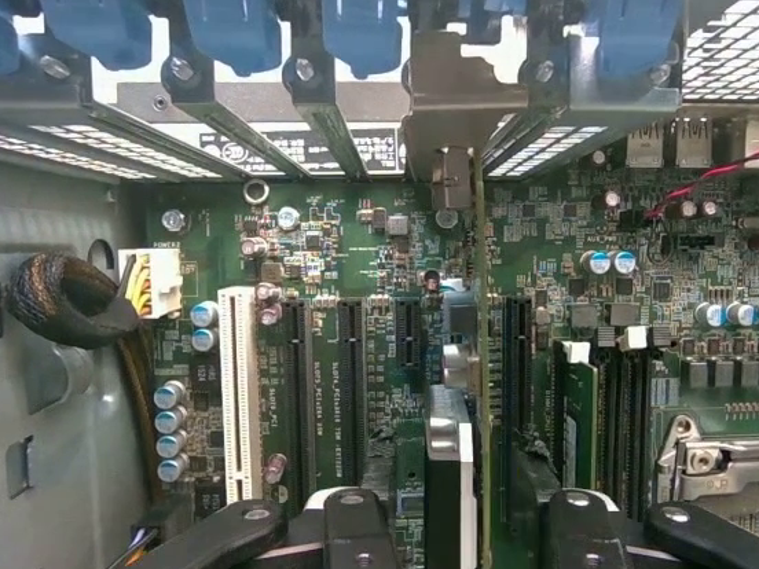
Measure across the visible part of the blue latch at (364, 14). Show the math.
Physical span ~ 1.1 cm
Opposite edges: (322, 14), (398, 14)
Span in pixels = 398 - 322 = 76 px
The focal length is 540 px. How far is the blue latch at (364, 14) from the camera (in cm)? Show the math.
Depth = focal length * physical span / span in pixels = 540 * 1.1 / 76 = 7.8 cm
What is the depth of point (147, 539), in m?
0.180
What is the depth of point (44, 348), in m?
0.151
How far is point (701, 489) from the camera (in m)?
0.209
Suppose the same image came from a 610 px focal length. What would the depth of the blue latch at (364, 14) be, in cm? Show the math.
Depth = focal length * physical span / span in pixels = 610 * 1.1 / 76 = 8.8 cm
